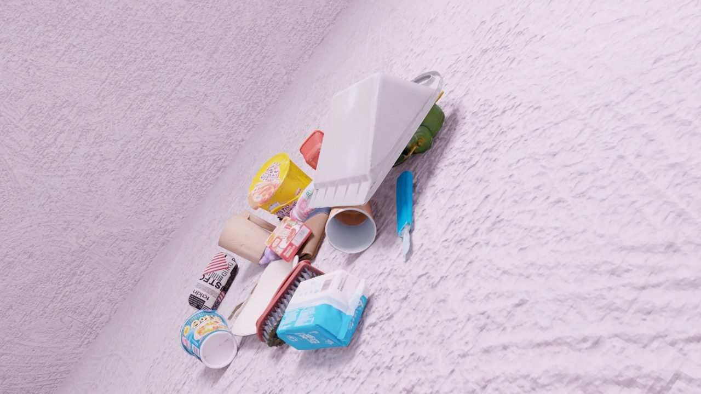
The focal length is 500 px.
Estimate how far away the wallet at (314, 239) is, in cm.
97.6
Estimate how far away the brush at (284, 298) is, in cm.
80.4
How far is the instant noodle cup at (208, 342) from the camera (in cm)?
97.2
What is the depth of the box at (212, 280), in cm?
127.2
